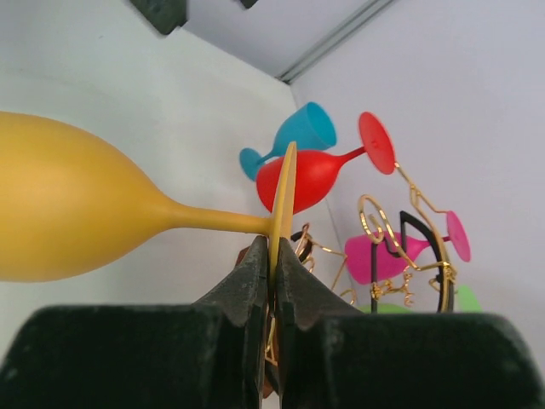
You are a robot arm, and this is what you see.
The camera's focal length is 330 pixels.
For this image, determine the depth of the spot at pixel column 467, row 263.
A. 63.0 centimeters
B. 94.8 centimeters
A. 63.0 centimeters
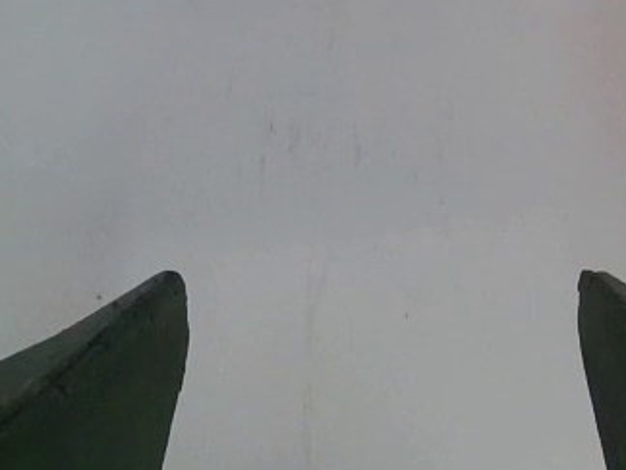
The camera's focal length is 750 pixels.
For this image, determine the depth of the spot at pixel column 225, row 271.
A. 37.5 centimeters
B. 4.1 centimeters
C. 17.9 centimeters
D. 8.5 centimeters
A. 37.5 centimeters
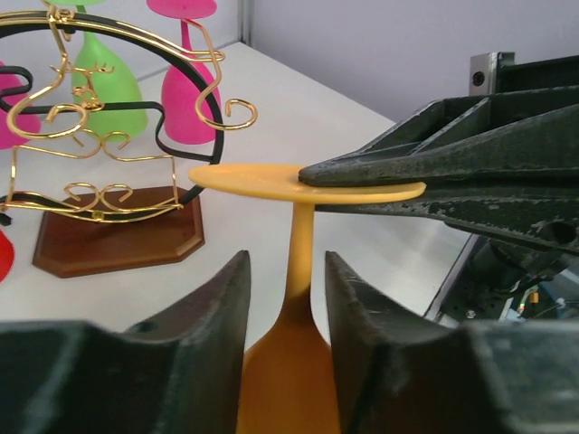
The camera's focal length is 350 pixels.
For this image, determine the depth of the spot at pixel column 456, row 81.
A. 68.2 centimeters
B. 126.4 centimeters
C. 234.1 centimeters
A. 68.2 centimeters
